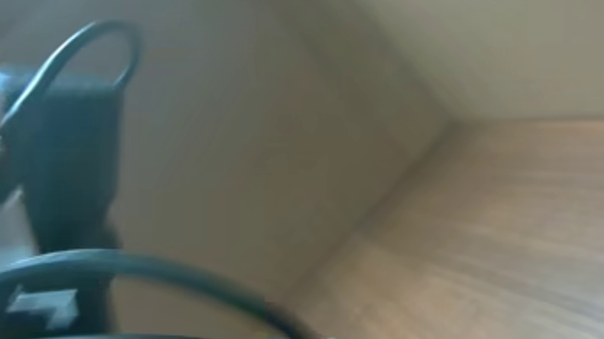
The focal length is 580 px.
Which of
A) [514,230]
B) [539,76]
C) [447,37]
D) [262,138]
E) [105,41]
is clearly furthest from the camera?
[262,138]

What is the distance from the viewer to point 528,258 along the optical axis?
1.874 feet

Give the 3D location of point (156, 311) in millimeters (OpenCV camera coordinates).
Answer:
(-229, 228, 953)

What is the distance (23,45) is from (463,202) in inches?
26.43

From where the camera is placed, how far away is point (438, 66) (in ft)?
3.02

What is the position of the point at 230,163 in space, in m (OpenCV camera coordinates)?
(-0.112, -0.010, 0.954)

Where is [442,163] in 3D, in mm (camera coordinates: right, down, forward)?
(234, -10, 927)

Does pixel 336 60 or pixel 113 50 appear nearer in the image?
pixel 113 50

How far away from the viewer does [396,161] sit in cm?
102.8

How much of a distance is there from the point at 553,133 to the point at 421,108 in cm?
33.4

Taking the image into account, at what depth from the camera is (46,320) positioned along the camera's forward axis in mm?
215

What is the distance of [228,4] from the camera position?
0.93m

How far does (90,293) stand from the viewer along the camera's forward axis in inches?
8.66

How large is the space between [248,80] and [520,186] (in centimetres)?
47.3

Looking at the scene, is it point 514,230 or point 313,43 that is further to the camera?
point 313,43

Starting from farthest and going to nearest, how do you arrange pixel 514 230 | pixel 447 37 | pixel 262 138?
pixel 262 138 → pixel 447 37 → pixel 514 230

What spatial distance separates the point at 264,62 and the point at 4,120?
0.72m

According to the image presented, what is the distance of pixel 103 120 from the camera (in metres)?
0.27

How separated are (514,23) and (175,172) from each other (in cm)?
55.7

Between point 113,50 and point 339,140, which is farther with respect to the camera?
point 339,140

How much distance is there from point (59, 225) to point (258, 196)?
0.70 meters

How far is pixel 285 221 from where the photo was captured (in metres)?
0.99

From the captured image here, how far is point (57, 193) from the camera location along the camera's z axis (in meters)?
0.27
